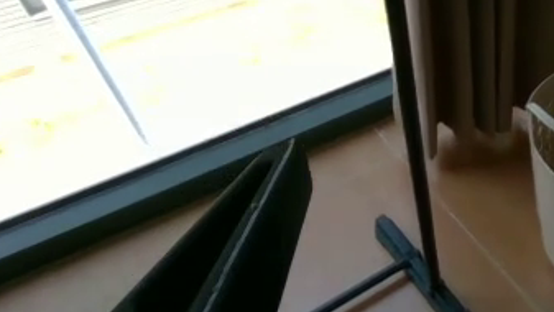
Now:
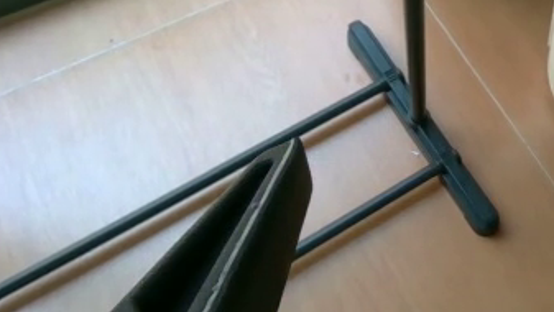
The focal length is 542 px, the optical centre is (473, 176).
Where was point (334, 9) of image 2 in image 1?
[365, 209]
